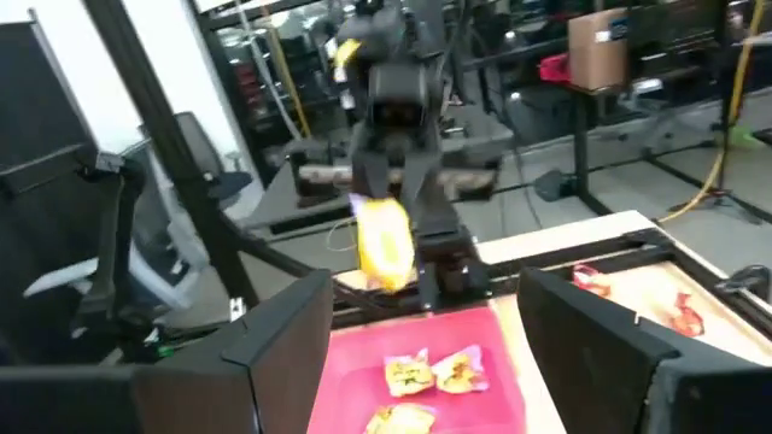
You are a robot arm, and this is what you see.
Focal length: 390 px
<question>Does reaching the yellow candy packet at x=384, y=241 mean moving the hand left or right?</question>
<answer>left</answer>
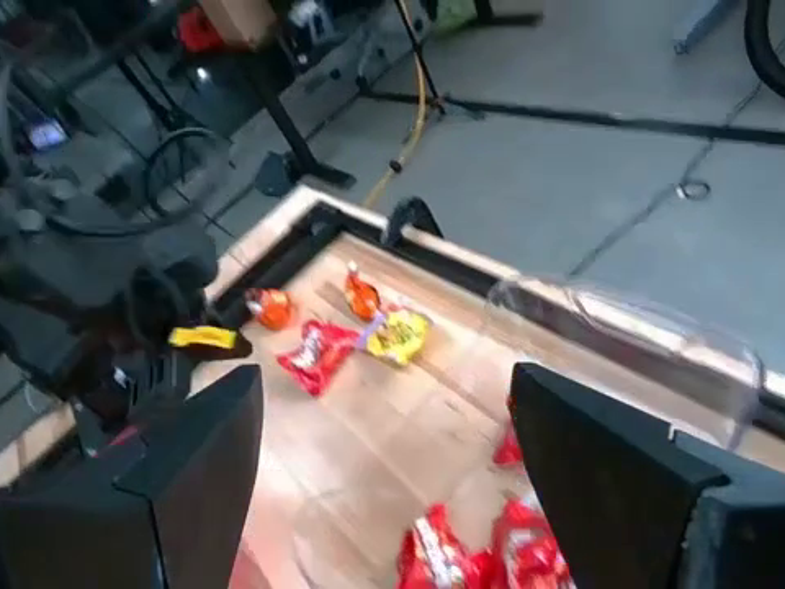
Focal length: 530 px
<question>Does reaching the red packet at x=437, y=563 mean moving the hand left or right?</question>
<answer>right</answer>
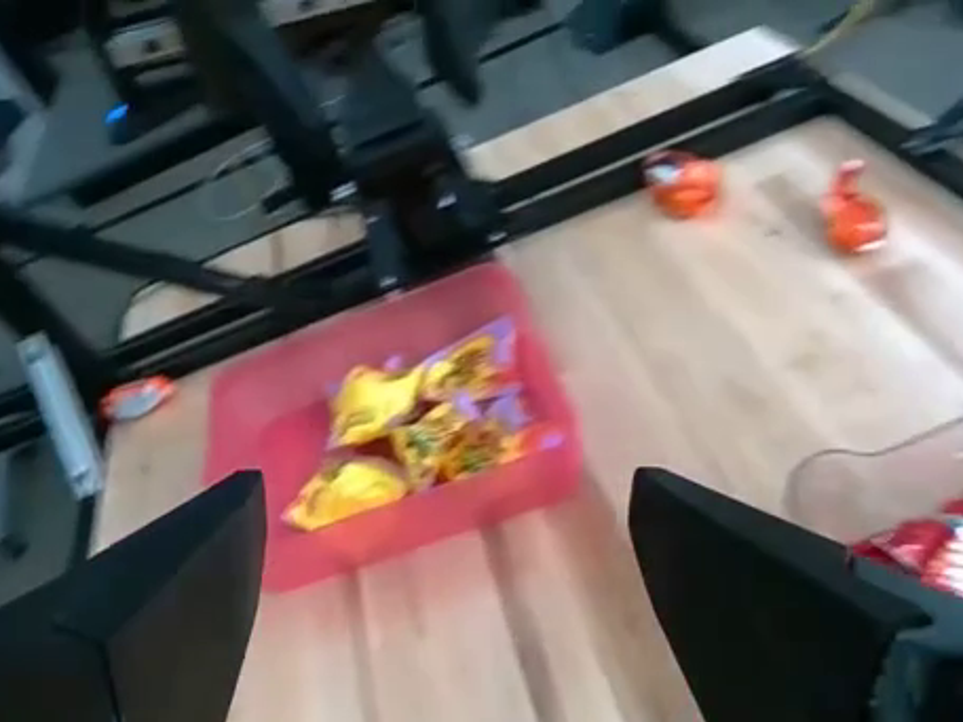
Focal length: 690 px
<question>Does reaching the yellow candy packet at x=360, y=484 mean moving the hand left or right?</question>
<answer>left</answer>
